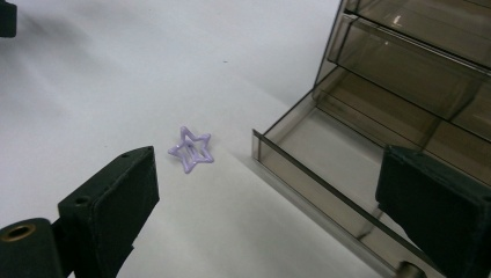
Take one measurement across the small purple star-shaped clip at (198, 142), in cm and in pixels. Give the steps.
Actual size ≈ 2.6 cm
Edges: (180, 158), (209, 134)
Apparent size = sqrt((209 - 180)^2 + (158 - 134)^2) = 38 px
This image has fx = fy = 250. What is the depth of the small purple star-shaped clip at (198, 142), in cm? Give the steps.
Depth = focal length * actual size / apparent size = 250 * 2.6 / 38 = 17.1 cm
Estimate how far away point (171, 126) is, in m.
0.184
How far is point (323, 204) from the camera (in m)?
0.139
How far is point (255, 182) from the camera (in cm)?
15.8
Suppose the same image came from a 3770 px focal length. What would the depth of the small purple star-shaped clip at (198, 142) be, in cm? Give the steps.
Depth = focal length * actual size / apparent size = 3770 * 2.6 / 38 = 257.9 cm
